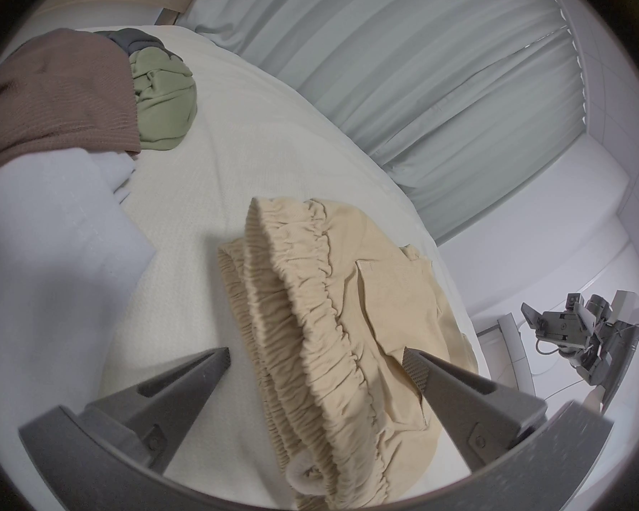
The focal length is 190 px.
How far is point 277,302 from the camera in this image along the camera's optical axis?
69 mm

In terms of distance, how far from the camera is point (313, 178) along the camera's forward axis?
0.243 meters

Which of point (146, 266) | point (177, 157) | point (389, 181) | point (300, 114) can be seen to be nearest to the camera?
point (146, 266)

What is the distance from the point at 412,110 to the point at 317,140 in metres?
1.024

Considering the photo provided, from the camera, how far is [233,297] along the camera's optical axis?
90mm

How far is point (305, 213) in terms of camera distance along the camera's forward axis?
0.082 meters

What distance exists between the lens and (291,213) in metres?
0.077

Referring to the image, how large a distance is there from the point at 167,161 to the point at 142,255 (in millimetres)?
84

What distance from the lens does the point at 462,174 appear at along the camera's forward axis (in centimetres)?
122.3

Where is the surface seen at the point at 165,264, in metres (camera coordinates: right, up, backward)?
(-0.077, -0.004, -0.076)

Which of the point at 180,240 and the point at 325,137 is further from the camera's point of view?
the point at 325,137

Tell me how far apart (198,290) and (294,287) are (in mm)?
57

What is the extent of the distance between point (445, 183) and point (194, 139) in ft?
5.584

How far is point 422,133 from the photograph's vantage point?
3.217 feet

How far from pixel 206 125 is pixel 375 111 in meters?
1.159

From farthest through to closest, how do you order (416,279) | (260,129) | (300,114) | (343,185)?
(300,114)
(343,185)
(260,129)
(416,279)

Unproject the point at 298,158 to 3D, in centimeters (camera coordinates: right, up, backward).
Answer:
(-2.9, 13.8, -24.7)

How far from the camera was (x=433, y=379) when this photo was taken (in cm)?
6.5

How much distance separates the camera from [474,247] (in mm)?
1631

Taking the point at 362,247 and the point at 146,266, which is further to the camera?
the point at 362,247

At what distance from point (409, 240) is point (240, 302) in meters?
0.483

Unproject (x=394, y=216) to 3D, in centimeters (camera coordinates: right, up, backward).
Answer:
(20.9, 10.9, -49.7)

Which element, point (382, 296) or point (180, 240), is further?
point (382, 296)
